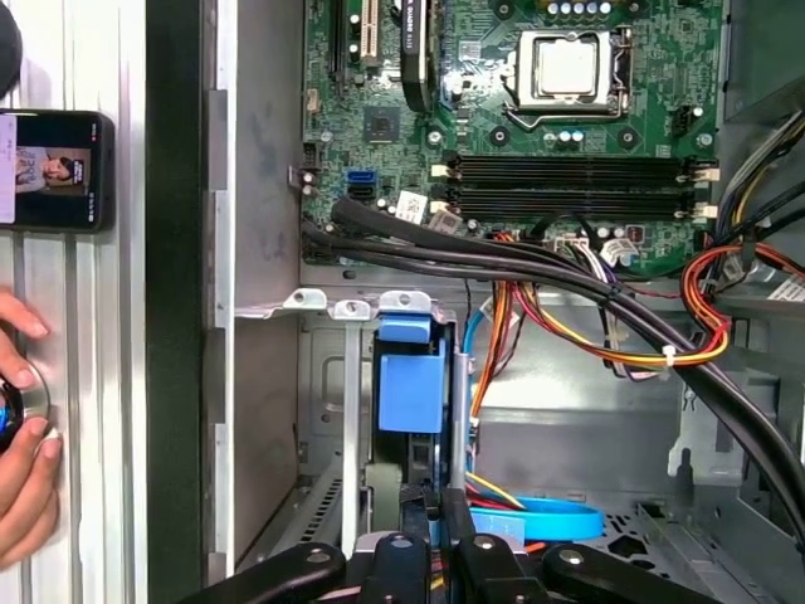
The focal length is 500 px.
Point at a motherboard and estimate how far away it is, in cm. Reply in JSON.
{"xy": [479, 118], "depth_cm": 30.2}
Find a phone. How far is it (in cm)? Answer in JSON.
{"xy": [57, 154], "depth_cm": 33.0}
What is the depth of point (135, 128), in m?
0.34
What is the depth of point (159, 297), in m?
0.16
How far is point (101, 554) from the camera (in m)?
0.36
